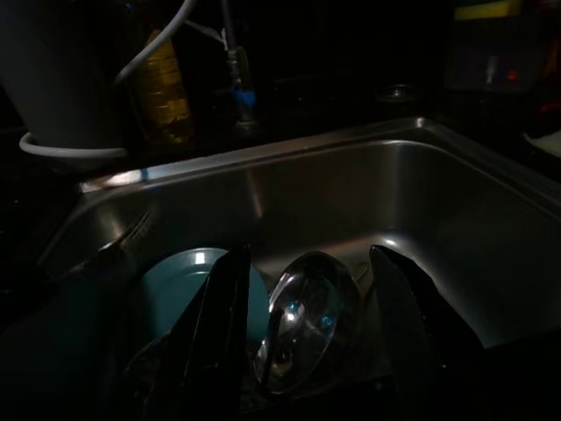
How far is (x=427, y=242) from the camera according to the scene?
0.504 metres

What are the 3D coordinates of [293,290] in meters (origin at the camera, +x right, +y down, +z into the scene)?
(0.015, 0.116, 0.465)

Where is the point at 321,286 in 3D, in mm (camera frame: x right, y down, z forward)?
(49, 103, 434)

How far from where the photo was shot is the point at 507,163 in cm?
37.7

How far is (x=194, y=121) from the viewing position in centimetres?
55.4

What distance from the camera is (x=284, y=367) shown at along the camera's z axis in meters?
0.409

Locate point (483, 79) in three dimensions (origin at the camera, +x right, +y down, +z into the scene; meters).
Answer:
(0.310, -0.189, 0.538)

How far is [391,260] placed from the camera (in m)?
0.102

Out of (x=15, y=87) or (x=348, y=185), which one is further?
(x=348, y=185)

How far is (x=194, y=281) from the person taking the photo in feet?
1.734

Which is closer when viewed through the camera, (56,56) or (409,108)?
(56,56)

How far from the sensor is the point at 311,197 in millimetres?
529

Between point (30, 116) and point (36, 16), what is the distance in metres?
0.117

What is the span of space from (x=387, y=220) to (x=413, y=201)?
0.059 m

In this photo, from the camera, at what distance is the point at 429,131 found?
500 millimetres

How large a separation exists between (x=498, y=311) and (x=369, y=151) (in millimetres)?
256

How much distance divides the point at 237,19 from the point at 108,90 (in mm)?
199

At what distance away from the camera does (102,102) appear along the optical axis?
46.1cm

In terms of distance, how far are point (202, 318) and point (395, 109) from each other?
0.533m

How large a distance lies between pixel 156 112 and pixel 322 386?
430 millimetres

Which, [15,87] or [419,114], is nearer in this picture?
[15,87]
